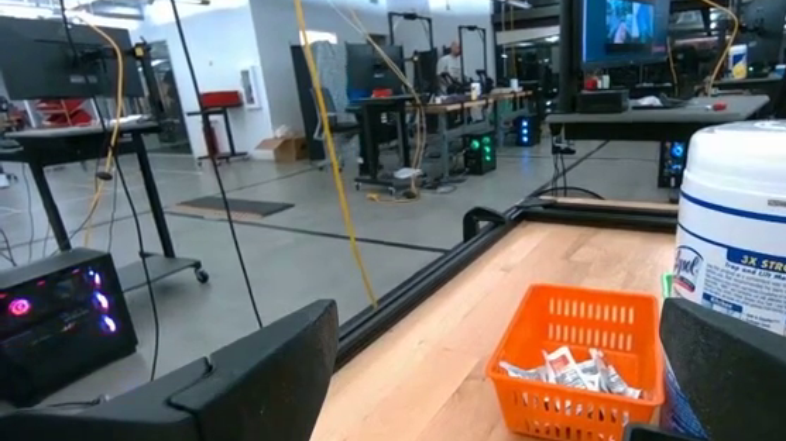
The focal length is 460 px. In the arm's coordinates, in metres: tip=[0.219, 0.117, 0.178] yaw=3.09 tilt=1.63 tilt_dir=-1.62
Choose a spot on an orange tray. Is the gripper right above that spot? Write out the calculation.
Orange tray: pixel (579, 367)
Going straight down, the gripper lands: below the image
Offset right in the image ≈ 0.074 m
Offset up in the image ≈ 0.220 m
Image right, in the arm's axes = (cos(yaw), sin(yaw)) = (cos(3.09), sin(3.09)) = (-0.999, 0.052)
Image up, in the arm's axes = (-sin(yaw), cos(yaw)) = (-0.052, -0.999)
Move = offset right × image right + offset up × image up = 0.074 × (-0.999, 0.052) + 0.220 × (-0.052, -0.999) = (-0.085, -0.216) m
New position = tip + move = (0.219, 0.117) + (-0.085, -0.216) = (0.134, -0.099) m
Length of the move = √((-0.085)² + (-0.216)²) = 0.232 m
Lined up (within 0.02 m)? 0.232 ≥ 0.02, so no
